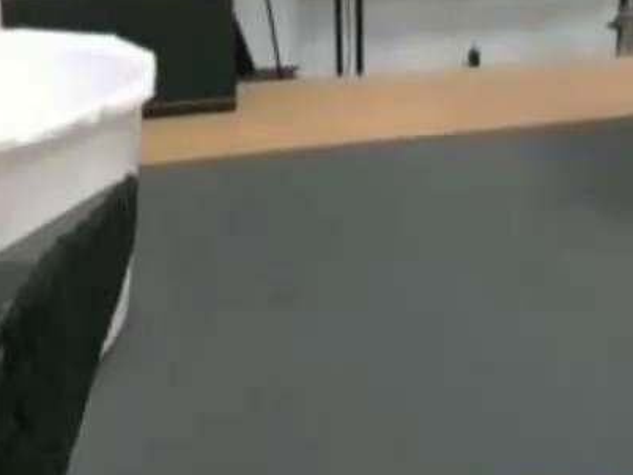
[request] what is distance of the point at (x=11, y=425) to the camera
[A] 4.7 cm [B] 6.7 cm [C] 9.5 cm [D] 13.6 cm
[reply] C
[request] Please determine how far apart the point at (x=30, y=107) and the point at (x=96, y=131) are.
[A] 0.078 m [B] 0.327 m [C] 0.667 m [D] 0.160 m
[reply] D
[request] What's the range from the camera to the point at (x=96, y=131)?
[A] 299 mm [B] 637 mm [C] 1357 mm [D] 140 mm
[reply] A
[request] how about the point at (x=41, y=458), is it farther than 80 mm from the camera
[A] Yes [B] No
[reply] A
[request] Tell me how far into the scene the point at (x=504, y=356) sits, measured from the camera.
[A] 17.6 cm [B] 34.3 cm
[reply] B
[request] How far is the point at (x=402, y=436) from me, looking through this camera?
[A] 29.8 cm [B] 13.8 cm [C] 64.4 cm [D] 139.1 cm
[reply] A
